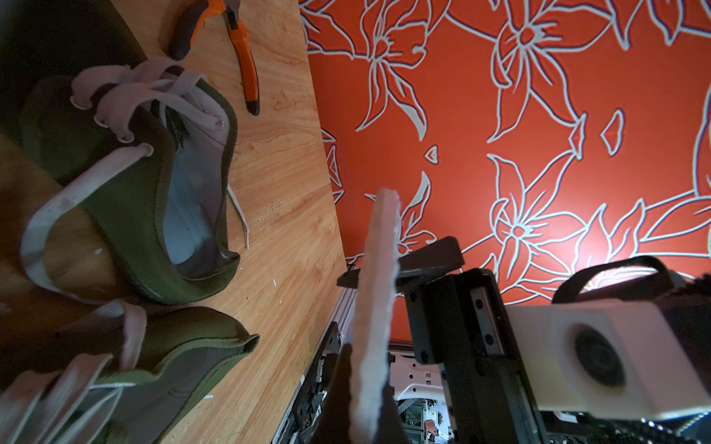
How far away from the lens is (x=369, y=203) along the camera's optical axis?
70.2 cm

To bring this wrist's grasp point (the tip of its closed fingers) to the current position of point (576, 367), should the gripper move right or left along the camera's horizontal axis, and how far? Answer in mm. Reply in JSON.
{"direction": "right", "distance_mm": 103}

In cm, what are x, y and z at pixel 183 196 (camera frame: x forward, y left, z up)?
(22.1, 15.6, 1.6)

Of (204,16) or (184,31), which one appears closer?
(184,31)

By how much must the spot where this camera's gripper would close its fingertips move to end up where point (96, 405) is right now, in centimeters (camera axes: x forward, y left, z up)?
(1.4, 11.6, -2.8)

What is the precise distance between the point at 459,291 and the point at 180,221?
0.239 meters

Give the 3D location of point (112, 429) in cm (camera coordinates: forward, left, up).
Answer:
(11.0, 11.0, -8.9)

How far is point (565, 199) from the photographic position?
1.899ft

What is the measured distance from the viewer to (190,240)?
22.3 cm

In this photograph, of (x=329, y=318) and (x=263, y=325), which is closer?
(x=263, y=325)

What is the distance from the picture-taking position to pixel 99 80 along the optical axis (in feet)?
0.443

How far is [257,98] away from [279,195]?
0.136 metres

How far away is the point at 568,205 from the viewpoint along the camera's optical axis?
58.1cm

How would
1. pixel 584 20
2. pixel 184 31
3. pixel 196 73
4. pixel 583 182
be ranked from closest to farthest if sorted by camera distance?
1. pixel 196 73
2. pixel 184 31
3. pixel 584 20
4. pixel 583 182

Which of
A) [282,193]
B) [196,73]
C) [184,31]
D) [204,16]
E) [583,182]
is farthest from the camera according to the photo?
[583,182]

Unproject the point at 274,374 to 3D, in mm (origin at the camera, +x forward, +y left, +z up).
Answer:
(366, 126, -219)

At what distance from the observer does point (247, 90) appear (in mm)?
342

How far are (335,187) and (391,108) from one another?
0.806ft

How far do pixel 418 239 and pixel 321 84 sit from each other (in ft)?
1.518

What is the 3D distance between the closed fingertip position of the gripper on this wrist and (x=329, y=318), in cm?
50.3

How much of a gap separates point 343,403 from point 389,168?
61.9 centimetres

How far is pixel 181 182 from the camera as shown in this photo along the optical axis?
0.723 ft

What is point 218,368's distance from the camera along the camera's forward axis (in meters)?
0.208

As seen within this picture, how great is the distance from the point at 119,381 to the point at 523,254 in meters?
0.749

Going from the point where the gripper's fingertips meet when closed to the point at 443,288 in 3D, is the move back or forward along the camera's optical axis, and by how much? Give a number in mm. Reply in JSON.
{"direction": "forward", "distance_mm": 102}

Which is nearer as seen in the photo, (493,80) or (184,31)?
(184,31)

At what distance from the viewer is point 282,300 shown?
0.398m
